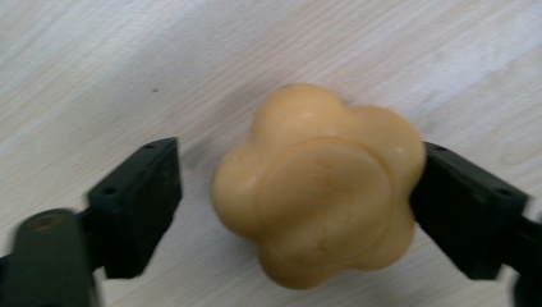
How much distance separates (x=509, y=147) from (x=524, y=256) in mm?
65

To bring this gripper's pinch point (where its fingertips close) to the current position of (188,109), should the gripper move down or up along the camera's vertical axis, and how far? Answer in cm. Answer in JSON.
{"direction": "up", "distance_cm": 2.4}

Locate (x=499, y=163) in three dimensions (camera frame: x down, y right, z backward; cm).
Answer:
(0.4, 9.2, -11.1)

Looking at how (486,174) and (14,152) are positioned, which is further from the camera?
(14,152)

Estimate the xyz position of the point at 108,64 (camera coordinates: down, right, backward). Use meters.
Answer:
(-0.033, -0.060, -0.102)

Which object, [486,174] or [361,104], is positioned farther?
[361,104]

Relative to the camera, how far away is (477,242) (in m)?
0.068

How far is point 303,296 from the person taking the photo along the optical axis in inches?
5.00

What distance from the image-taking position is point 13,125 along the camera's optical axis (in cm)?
10.8

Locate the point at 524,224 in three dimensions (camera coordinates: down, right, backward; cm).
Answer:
(1.7, 5.9, -6.5)

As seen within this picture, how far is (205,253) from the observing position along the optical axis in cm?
12.2

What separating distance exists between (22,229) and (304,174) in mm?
66

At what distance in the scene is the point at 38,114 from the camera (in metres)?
0.106

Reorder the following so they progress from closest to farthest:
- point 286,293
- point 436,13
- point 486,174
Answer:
1. point 486,174
2. point 436,13
3. point 286,293

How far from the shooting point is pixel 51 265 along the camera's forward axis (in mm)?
52

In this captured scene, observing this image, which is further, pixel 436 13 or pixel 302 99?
pixel 436 13

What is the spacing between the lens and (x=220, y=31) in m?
0.099

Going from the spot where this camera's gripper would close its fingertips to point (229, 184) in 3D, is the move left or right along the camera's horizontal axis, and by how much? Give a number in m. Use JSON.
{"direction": "left", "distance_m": 0.021}

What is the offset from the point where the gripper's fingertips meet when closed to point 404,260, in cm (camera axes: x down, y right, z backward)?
(4.0, 5.0, -0.9)

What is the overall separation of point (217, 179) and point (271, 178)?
0.65 inches

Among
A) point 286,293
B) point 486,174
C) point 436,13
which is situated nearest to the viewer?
point 486,174

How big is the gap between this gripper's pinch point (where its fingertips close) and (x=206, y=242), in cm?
4.9

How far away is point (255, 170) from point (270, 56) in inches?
1.84

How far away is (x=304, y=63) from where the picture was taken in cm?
10.2

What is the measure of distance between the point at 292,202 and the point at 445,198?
4.2 cm

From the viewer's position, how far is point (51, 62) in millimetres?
102

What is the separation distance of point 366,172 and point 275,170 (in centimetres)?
2.5
